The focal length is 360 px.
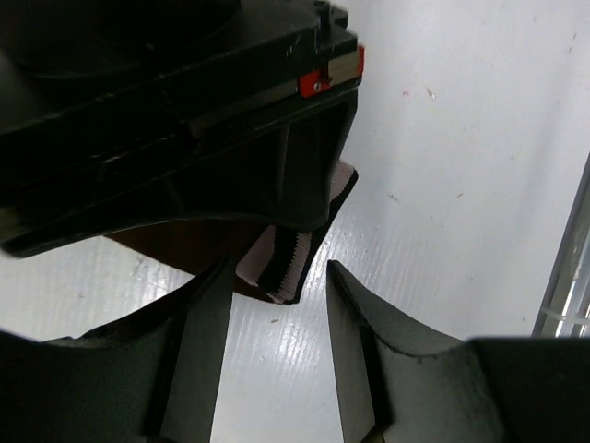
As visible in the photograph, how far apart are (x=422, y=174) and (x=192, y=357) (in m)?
0.16

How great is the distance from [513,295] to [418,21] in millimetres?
169

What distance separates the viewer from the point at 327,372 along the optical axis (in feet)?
0.68

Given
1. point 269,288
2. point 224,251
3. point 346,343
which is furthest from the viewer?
point 224,251

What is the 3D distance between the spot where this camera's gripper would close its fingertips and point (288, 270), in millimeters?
14

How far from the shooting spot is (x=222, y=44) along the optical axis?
0.07 m

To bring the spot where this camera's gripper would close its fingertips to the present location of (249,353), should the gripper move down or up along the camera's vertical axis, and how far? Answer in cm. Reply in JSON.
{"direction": "down", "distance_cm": 5.4}

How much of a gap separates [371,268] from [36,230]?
0.527ft

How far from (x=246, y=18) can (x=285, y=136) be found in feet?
0.12

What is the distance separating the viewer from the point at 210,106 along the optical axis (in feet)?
0.26

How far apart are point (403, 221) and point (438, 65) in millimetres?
86

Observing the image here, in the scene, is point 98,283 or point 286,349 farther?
point 286,349

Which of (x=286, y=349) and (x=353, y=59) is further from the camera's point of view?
(x=286, y=349)

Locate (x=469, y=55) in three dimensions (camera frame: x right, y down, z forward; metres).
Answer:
(0.096, -0.091, 0.195)

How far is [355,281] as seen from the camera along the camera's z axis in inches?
4.54

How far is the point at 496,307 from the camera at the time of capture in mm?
220

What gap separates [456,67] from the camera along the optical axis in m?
0.19

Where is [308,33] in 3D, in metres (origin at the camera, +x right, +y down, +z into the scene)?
(0.003, -0.041, 0.077)

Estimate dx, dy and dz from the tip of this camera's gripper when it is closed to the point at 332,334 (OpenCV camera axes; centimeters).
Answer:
(1.9, 2.0, -2.5)

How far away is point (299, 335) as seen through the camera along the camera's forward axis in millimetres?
202

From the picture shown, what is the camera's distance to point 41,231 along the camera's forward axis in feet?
0.28

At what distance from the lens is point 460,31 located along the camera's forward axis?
0.19 meters

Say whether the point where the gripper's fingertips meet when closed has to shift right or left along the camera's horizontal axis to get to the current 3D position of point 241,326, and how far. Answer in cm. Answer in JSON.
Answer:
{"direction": "left", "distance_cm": 2.2}

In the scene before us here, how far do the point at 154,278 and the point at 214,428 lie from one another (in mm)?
93

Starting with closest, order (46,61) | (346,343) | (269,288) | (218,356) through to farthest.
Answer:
(46,61)
(346,343)
(218,356)
(269,288)

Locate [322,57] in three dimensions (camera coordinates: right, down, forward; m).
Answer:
(0.007, -0.038, 0.083)

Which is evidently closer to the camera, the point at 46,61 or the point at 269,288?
the point at 46,61
